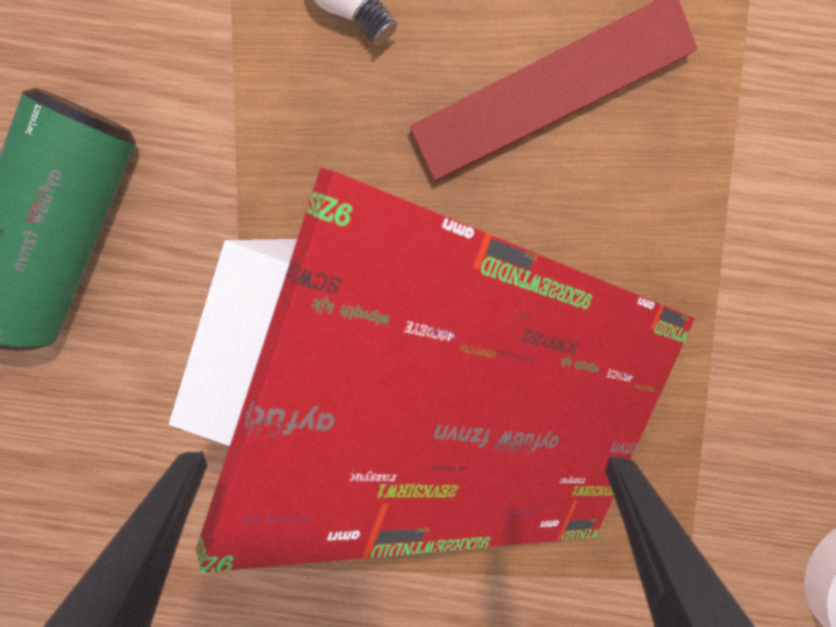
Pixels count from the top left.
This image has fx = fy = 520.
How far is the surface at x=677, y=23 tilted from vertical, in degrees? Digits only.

90

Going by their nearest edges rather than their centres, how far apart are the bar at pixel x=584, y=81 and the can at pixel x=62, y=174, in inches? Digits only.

5.9

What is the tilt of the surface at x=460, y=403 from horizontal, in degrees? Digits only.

35

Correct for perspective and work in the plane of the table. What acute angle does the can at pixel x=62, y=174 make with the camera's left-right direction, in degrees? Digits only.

63

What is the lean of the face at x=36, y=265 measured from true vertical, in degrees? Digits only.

47

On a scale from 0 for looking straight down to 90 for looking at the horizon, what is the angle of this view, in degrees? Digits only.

9

